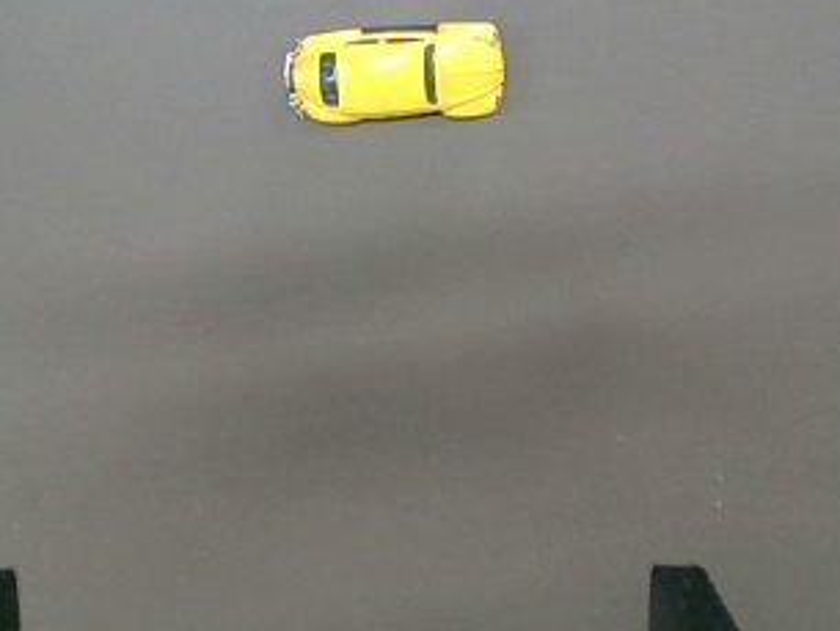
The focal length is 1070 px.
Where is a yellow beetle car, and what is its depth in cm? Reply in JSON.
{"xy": [370, 73], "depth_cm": 52.2}
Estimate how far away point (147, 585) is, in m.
0.599
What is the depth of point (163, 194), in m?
0.563
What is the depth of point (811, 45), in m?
0.550
